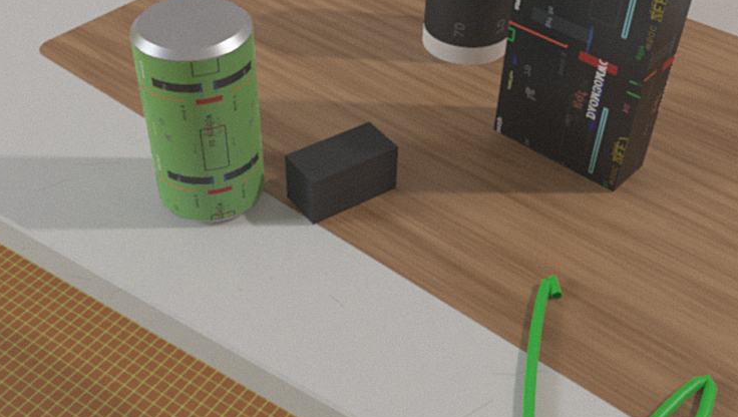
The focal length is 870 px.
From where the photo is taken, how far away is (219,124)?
478mm

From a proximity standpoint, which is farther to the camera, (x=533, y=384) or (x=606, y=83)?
(x=606, y=83)

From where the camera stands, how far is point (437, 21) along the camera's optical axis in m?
0.65

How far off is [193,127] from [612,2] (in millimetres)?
243

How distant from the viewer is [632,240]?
0.53m

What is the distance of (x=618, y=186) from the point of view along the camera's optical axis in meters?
0.56

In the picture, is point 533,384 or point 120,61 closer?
point 533,384

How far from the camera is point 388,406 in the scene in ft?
1.43

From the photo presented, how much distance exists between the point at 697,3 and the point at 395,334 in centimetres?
45.1

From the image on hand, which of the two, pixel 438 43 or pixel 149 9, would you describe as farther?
pixel 438 43

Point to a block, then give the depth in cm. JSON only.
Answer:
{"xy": [341, 171], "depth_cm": 51.6}

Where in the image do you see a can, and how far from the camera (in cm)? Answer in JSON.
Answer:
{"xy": [201, 105], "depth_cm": 46.6}

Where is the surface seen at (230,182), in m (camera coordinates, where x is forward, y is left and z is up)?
(0.508, 0.081, 0.015)

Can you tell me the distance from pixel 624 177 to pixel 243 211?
0.24 m

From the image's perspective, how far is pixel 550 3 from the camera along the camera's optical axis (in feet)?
1.70

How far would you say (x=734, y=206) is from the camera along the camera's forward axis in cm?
55.0

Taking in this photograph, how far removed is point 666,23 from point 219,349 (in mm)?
302

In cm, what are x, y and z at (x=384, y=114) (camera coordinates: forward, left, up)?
(61.5, -1.1, 6.6)

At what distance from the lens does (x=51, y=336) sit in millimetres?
1611
